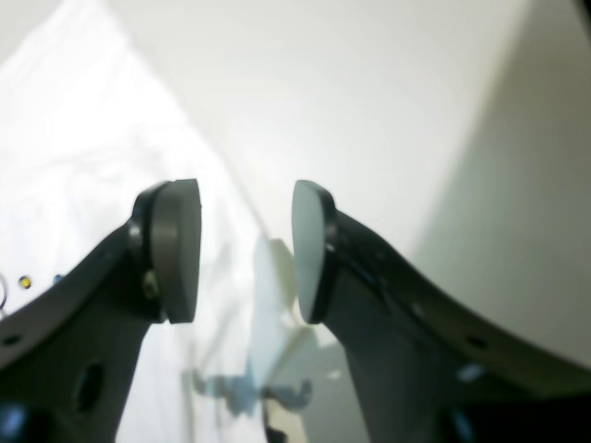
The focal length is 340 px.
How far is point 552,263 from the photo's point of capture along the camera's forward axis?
0.204 metres

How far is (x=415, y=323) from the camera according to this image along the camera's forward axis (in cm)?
6.1

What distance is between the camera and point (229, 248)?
223 millimetres

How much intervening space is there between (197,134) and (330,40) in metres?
0.111

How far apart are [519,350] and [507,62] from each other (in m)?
0.217

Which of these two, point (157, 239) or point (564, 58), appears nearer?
point (157, 239)

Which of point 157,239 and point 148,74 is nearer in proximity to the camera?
point 157,239

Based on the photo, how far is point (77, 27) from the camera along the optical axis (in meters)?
0.254

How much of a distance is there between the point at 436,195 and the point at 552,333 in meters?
0.098

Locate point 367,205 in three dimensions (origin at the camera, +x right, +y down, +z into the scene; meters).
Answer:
(0.044, -0.010, 0.217)

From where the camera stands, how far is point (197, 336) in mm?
220

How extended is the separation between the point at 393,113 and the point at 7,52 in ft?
1.028

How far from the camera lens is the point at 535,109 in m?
0.211

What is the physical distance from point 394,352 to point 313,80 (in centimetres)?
20.1

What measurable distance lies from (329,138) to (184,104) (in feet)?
0.351

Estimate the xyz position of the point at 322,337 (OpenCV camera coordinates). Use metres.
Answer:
(0.016, 0.073, 0.214)

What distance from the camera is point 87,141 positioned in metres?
0.241

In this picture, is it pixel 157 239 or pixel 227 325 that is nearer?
pixel 157 239

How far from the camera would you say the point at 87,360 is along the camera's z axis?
0.206 ft

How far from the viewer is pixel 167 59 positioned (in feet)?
0.795

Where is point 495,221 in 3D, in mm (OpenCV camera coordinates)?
(116, 0, 208)
